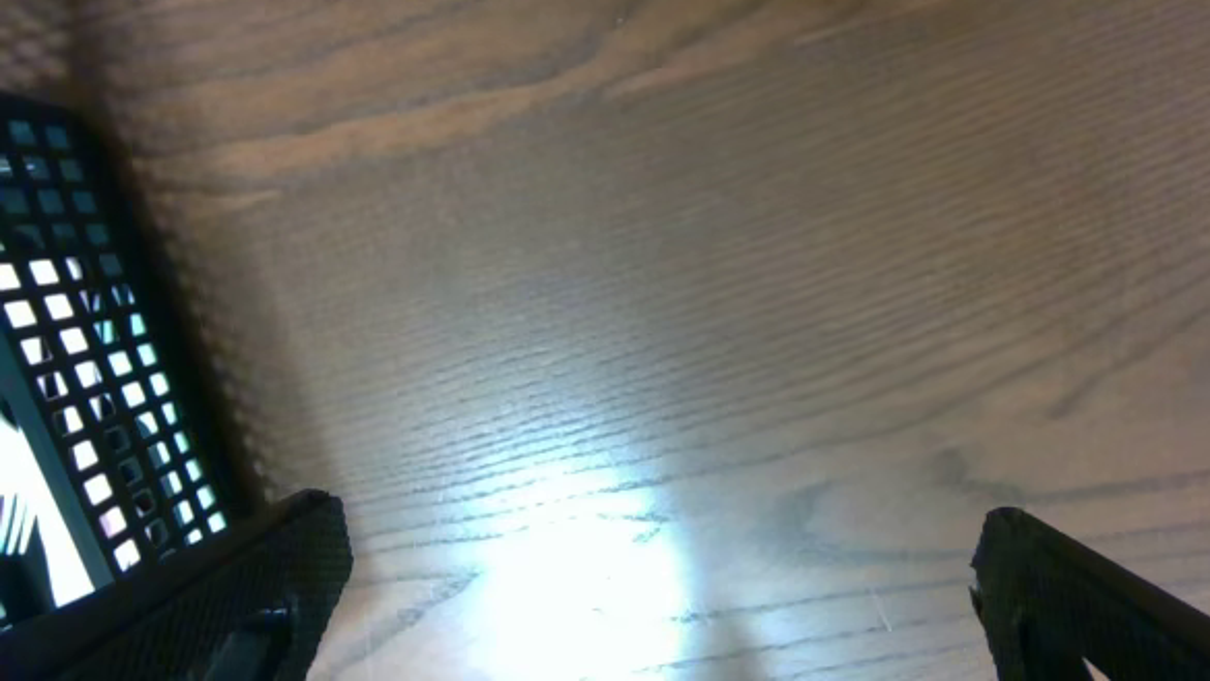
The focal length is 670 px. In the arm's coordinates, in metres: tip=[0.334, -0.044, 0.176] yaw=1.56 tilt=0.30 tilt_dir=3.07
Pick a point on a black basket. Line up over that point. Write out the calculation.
Black basket: at (104, 400)
Where the gripper would land: (650, 330)
Error right in the picture: about -0.189 m
Error up in the picture: about -0.016 m
Picture right, in the arm's axes = (cos(yaw), sin(yaw)) = (cos(1.56), sin(1.56)) = (0.011, 1.000)
Picture up, in the arm's axes = (-sin(yaw), cos(yaw)) = (-1.000, 0.011)
Move = error right * picture right + error up * picture up = -0.189 * (0.011, 1.000) + (-0.016) * (-1.000, 0.011) = (0.014, -0.189) m
New position = tip + move = (0.334, -0.044) + (0.014, -0.189) = (0.348, -0.233) m
Distance to move = sqrt(0.014^2 + (-0.189)^2) = 0.190 m
Already lined up (within 0.02 m)? 0.190 >= 0.02, so no
